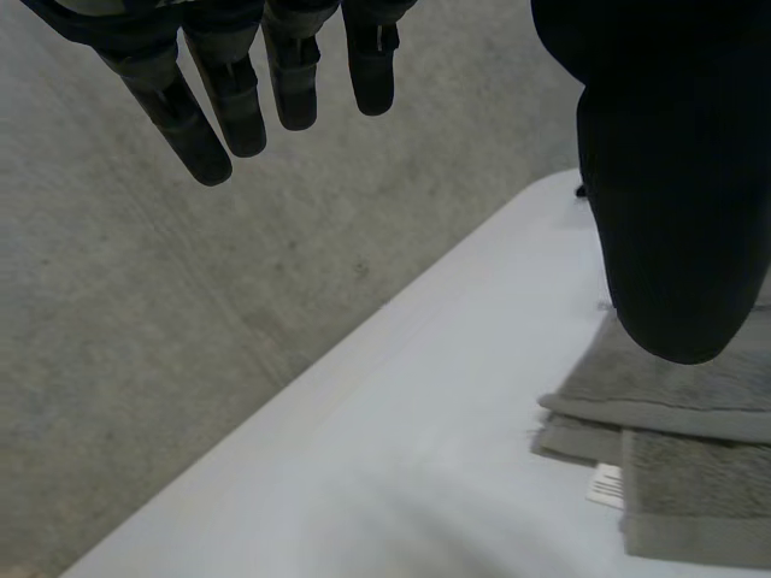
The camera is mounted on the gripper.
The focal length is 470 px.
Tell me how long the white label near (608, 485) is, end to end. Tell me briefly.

2.6cm end to end.

